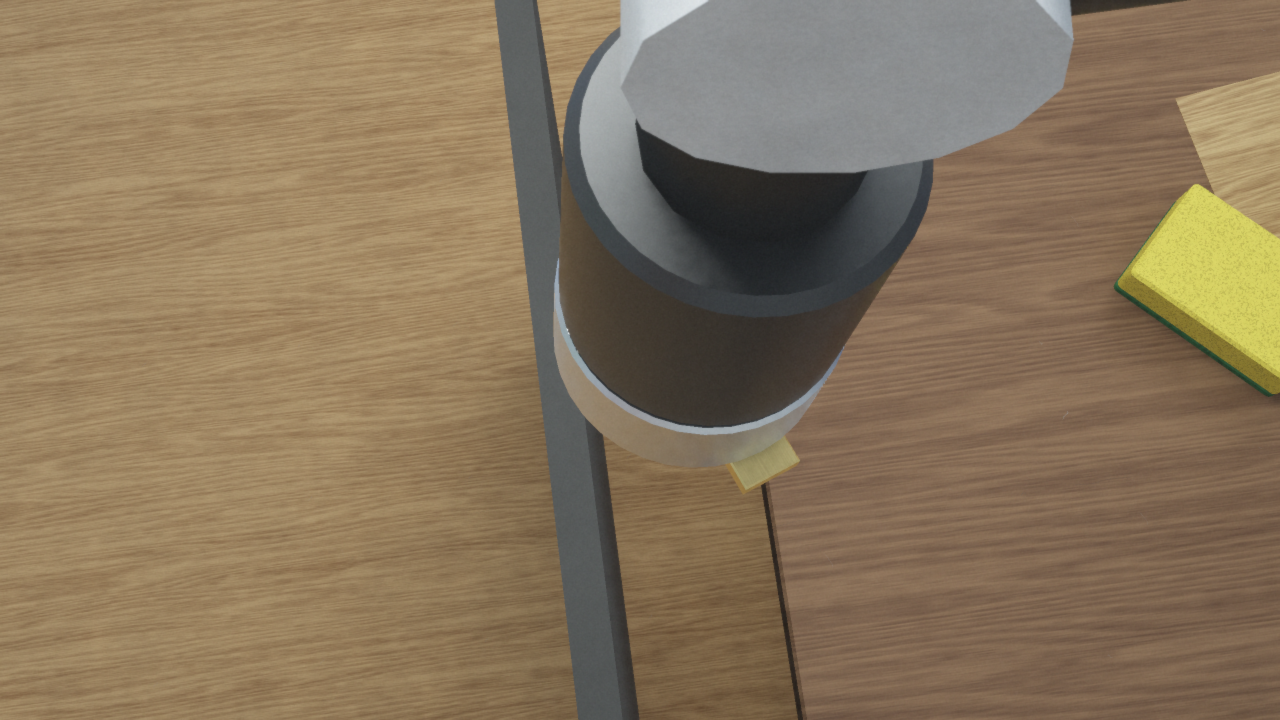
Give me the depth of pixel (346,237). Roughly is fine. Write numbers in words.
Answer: one hundred forty-nine centimetres
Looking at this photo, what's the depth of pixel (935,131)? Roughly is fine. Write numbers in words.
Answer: eighteen centimetres
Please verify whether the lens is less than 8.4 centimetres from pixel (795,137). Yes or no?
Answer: no
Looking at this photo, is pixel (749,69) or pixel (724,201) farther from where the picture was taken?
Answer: pixel (724,201)
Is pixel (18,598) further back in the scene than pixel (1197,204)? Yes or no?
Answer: yes
